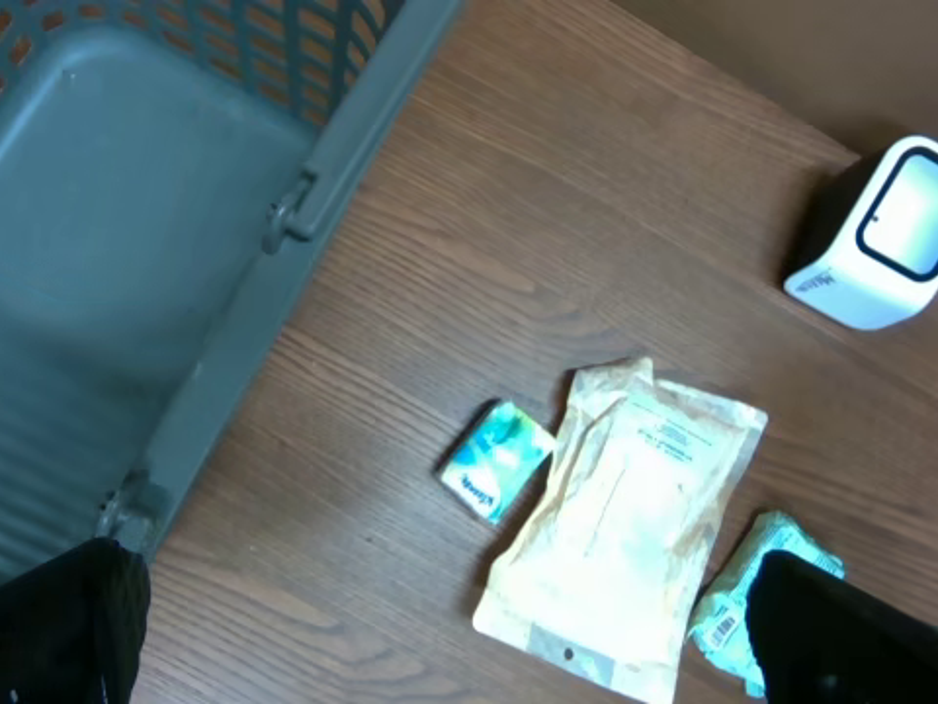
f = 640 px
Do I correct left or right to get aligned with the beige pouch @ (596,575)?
Right
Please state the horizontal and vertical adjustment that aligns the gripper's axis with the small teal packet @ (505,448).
Right by 45mm and down by 180mm
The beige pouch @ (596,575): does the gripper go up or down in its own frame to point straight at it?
Down
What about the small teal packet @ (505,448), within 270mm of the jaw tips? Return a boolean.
False
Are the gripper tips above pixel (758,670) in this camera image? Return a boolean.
True
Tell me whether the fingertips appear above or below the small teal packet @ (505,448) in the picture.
Below
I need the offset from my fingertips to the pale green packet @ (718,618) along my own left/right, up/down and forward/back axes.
Right by 201mm, down by 300mm and forward by 255mm
